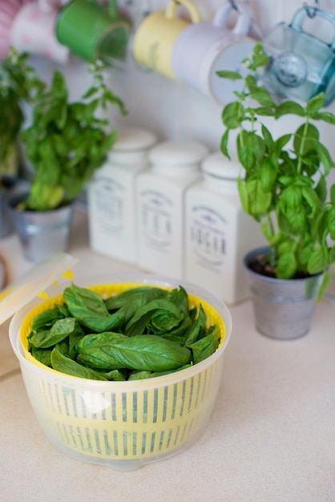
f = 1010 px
I need to know which of the white plastic bowl and the surface at (184, 217) is farther from the camera.
1: the surface at (184, 217)
2: the white plastic bowl
1
How far is the pile of basil leaves @ (123, 334) located from the canister lid @ (178, 153)?
1: 0.7 feet
2: 1.2 feet
2
The metal bucket planter @ (281, 302) is how far from the camera?
1: 2.2 feet
2: 4.1 feet
3: 1.2 feet
4: 0.7 feet
2
Depth comparison between the pile of basil leaves and the white ceramic canister @ (219, 232): which is farther?
1: the white ceramic canister
2: the pile of basil leaves
1
Looking at this photo, what's the depth of the small potted plant @ (58, 155)?
1: 4.6 feet
2: 10.1 feet
3: 22.1 feet
1
If I'm looking through this camera, how far away is the canister lid @ (178, 153)?
1: 4.6 feet
2: 2.1 feet
1
How far into the scene is the surface at (220, 83), counting from the camera?
1: 4.4 feet
2: 2.2 feet
1
